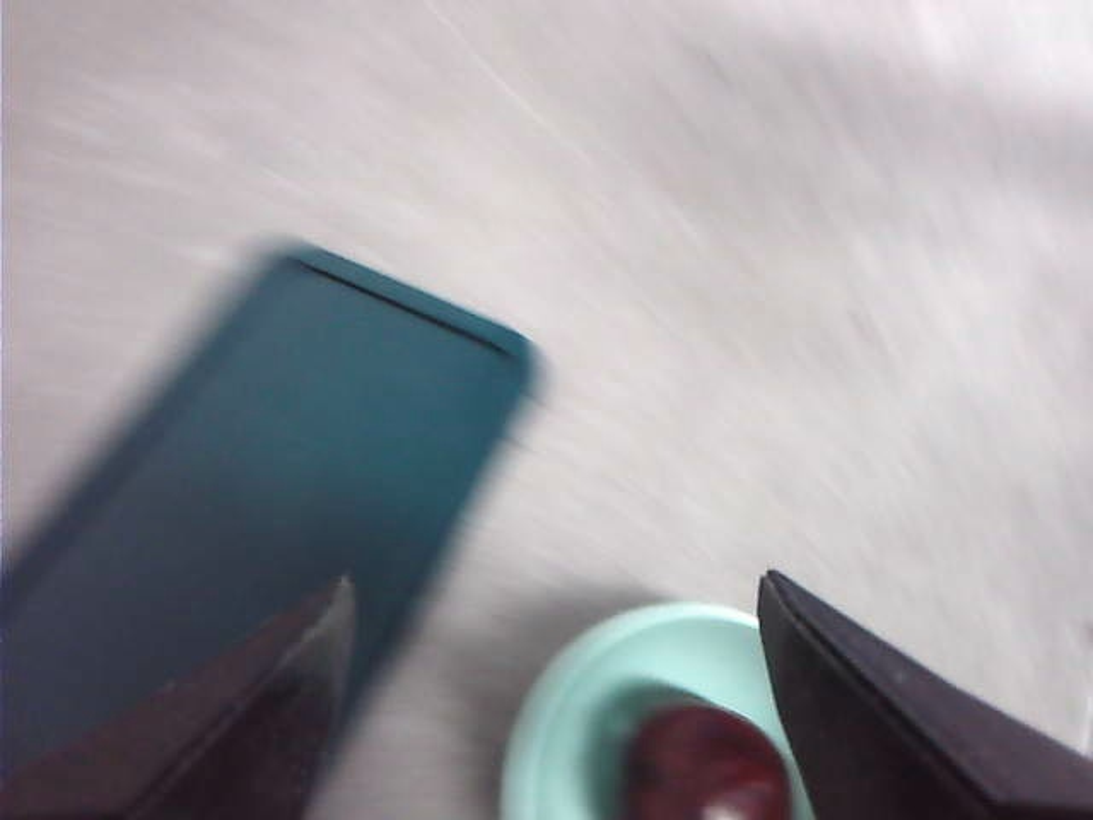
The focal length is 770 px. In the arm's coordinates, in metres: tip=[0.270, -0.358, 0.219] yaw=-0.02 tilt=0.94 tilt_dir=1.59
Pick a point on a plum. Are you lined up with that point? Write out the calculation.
Plum: at (704, 766)
Going straight down, the gripper lands at: (592, 776)
Offset right in the image ≈ 0.036 m
Offset up in the image ≈ -0.001 m
Image right, in the arm's axes = (cos(yaw), sin(yaw)) = (cos(-0.02), sin(-0.02)) = (1.000, -0.020)
Image up, in the arm's axes = (-sin(yaw), cos(yaw)) = (0.020, 1.000)
Move = offset right · image right + offset up · image up = 0.036 · (1.000, -0.020) + (-0.001) · (0.020, 1.000) = (0.036, -0.002) m
New position = tip + move = (0.270, -0.358) + (0.036, -0.002) = (0.306, -0.360) m
Length of the move = √(0.036² + (-0.002)²) = 0.036 m
Lined up (within 0.02 m)? 0.036 ≥ 0.02, so no
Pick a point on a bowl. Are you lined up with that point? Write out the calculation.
Bowl: at (564, 720)
Going straight down, the gripper lands at: (592, 776)
Offset right in the image ≈ -0.009 m
Offset up in the image ≈ 0.016 m
Image right, in the arm's axes = (cos(yaw), sin(yaw)) = (cos(-0.02), sin(-0.02)) = (1.000, -0.020)
Image up, in the arm's axes = (-sin(yaw), cos(yaw)) = (0.020, 1.000)
Move = offset right · image right + offset up · image up = -0.009 · (1.000, -0.020) + 0.016 · (0.020, 1.000) = (-0.009, 0.016) m
New position = tip + move = (0.270, -0.358) + (-0.009, 0.016) = (0.261, -0.342) m
Length of the move = √((-0.009)² + 0.016²) = 0.018 m
Lined up (within 0.02 m)? 0.018 < 0.02, so yes
